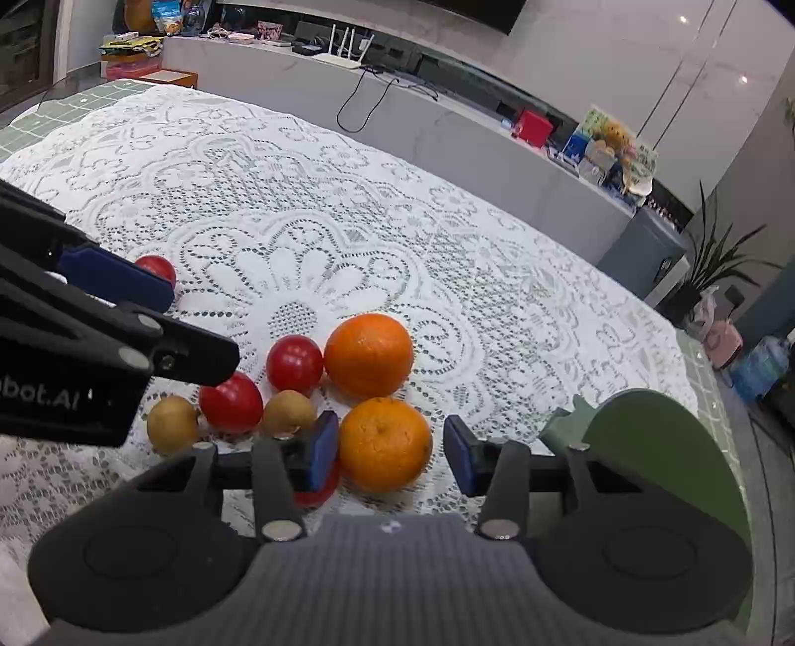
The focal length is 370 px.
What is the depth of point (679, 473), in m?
0.180
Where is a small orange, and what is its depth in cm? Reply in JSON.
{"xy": [385, 438], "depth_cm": 15.7}
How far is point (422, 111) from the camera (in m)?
1.250
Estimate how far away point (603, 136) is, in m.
1.233
